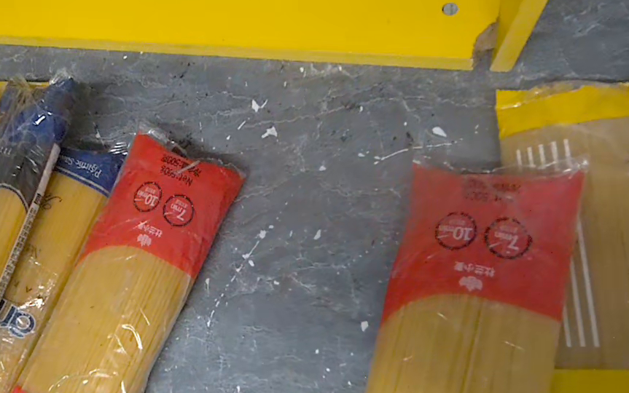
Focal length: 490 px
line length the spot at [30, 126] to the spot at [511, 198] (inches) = 11.6
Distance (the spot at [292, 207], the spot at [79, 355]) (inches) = 6.6
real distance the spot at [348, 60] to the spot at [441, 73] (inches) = 2.5
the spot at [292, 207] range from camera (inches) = 13.4
